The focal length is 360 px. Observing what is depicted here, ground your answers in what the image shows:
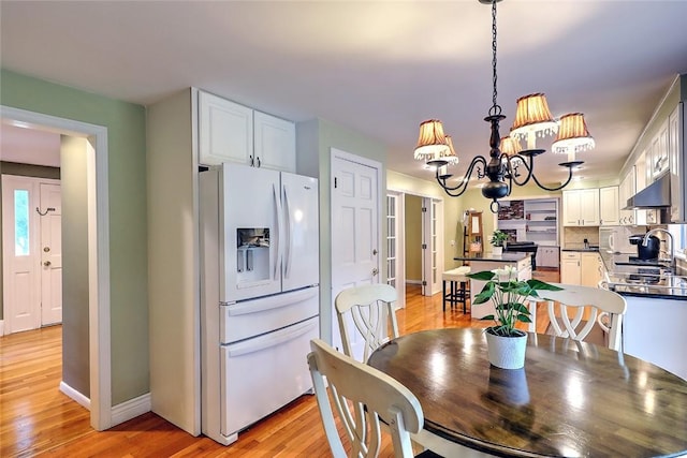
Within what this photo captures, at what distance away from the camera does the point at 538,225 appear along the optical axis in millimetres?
11430

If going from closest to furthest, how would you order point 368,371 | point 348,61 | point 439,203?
point 368,371 < point 348,61 < point 439,203

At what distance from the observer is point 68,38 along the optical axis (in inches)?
68.5

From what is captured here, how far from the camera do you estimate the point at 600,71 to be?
2.18 m

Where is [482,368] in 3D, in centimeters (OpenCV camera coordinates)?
(54, 54, 141)

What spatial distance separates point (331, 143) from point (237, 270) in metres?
1.45

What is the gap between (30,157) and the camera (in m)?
4.41

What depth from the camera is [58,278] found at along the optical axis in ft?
16.7

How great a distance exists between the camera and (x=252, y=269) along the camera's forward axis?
256 centimetres

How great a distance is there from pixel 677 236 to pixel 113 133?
210 inches

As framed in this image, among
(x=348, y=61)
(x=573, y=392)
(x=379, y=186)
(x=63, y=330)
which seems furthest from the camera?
(x=379, y=186)

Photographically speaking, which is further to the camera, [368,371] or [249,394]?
[249,394]

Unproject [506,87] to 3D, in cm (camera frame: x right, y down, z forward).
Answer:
(108, -94, 240)

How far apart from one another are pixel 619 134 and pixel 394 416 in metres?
4.22

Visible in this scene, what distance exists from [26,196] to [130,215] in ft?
11.4

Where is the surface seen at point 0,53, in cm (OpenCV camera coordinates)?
(-177, -91, 187)

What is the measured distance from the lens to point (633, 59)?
203cm

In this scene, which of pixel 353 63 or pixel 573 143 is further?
pixel 353 63

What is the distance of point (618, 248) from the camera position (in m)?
6.21

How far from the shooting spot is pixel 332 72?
2.16 metres

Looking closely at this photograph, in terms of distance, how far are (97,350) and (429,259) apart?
5.56 metres

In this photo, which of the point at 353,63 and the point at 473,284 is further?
the point at 473,284

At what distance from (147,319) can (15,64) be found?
177cm
